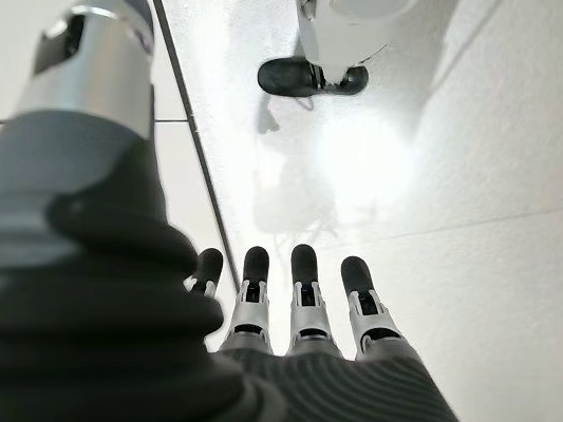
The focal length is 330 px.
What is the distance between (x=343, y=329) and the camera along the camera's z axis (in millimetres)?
658

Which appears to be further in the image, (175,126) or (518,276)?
(518,276)

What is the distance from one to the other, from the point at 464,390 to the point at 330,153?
0.544 metres

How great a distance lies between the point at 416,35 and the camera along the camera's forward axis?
1.767ft

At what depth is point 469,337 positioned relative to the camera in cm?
67.9

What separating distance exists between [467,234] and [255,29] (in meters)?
0.521

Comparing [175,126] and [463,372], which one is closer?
[175,126]

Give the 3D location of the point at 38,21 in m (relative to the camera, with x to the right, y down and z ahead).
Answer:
(-0.190, -0.149, 0.251)

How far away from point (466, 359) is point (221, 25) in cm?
76.8

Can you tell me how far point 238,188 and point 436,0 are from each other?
44.0 cm

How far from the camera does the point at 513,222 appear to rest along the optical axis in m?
0.617

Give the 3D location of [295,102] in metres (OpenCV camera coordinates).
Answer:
(0.024, -0.190, 0.571)

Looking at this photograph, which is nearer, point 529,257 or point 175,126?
point 175,126

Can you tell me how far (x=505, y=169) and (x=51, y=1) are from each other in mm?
667

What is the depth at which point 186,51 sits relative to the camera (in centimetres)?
55.6

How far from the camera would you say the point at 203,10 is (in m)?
0.541

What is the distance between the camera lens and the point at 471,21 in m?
0.531

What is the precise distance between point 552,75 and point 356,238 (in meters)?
0.403

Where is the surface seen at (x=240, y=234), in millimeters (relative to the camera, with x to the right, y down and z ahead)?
(-78, 44, 620)

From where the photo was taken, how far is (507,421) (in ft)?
2.368

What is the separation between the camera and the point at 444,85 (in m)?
0.558
